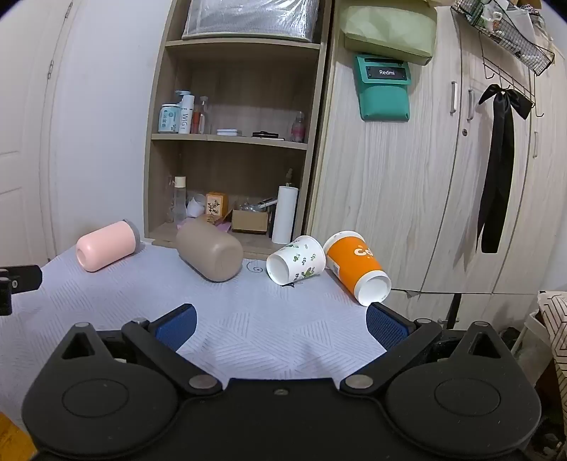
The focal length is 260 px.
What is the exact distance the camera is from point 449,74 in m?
0.515

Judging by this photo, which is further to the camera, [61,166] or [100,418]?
[61,166]

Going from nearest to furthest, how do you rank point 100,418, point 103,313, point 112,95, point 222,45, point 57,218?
point 100,418, point 103,313, point 222,45, point 112,95, point 57,218

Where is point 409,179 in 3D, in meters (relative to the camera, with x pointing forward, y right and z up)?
(0.635, 0.351, 0.180)

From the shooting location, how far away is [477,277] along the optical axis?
0.739 metres

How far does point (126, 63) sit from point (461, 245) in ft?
5.169

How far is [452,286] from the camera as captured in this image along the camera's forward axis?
751mm

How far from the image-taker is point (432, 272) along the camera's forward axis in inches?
28.81

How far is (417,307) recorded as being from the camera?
0.789 metres

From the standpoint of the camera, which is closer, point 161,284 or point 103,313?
point 103,313

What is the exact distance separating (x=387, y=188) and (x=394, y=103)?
228 mm

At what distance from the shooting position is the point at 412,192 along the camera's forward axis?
0.648m

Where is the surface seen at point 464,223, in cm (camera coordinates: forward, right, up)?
(66.9, 56.8, 7.1)

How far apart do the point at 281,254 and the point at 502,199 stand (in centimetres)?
62.2

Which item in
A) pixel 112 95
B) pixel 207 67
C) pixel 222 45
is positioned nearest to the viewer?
pixel 222 45

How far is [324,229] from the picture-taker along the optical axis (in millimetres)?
693

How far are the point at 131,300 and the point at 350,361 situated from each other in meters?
0.293

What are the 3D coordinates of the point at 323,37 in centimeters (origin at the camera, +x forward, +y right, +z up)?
(56.6, 12.2, 58.8)

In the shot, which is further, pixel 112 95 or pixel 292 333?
pixel 112 95

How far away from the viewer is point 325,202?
66.9 centimetres

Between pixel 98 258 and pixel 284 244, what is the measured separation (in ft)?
1.905

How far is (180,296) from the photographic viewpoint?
0.348m

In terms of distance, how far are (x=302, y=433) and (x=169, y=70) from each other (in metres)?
0.929
